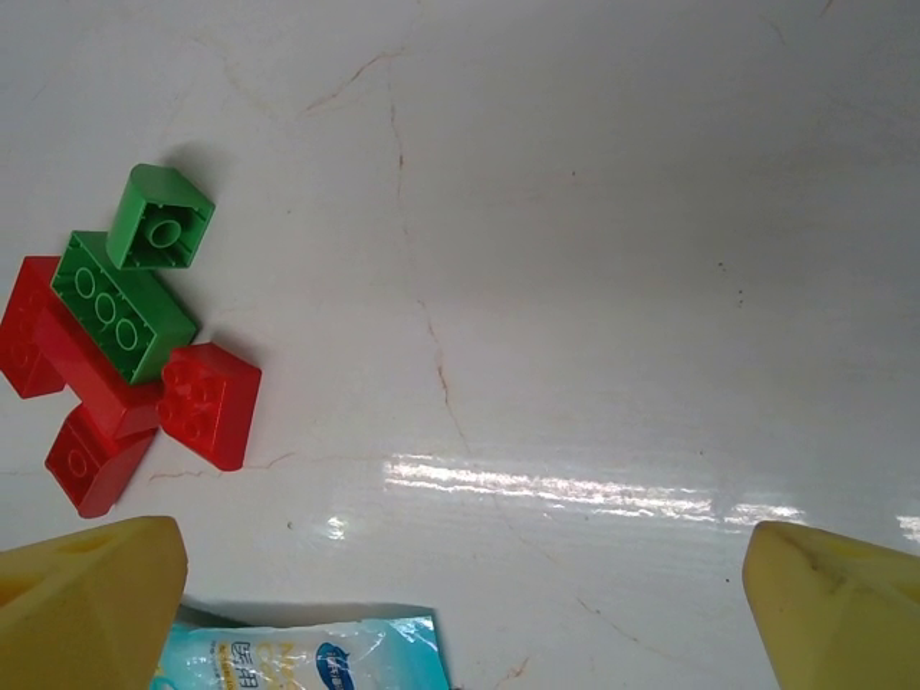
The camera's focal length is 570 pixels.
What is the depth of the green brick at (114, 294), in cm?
24.4
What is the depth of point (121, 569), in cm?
7.8
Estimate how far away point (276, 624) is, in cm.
24.8
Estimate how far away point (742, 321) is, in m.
0.15
